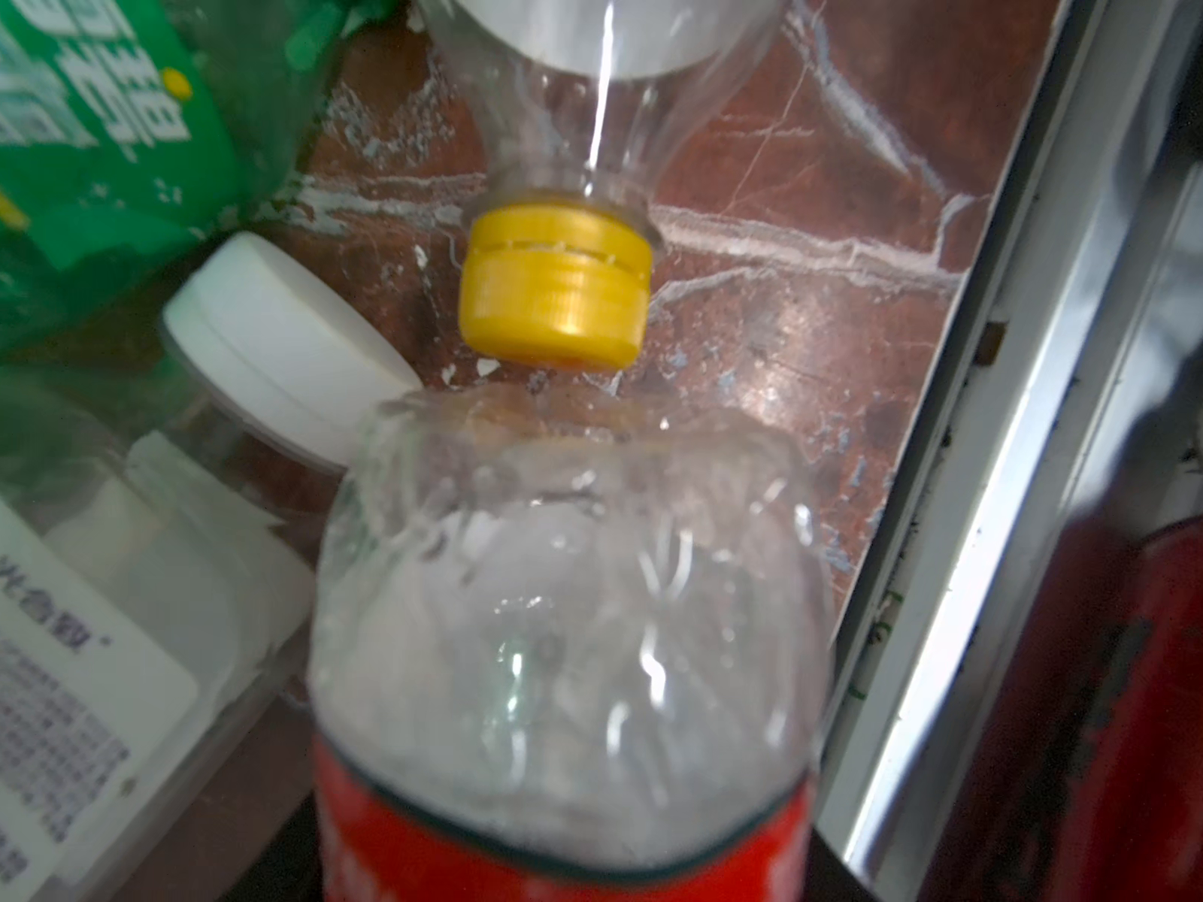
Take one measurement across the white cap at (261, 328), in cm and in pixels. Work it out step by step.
Real size ≈ 3.1 cm
Opposite edges: (199, 269), (358, 420)
Size in pixels = √((358 − 199)² + (420 − 269)²) = 219 px
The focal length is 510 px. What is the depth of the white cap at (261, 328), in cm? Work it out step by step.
Depth = focal length × real size / size in pixels = 510 × 3.1 / 219 = 7.2 cm
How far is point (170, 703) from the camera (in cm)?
7.6
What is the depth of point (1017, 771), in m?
0.111
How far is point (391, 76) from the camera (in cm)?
11.2
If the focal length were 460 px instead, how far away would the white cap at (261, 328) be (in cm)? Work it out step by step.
Depth = focal length × real size / size in pixels = 460 × 3.1 / 219 = 6.5 cm
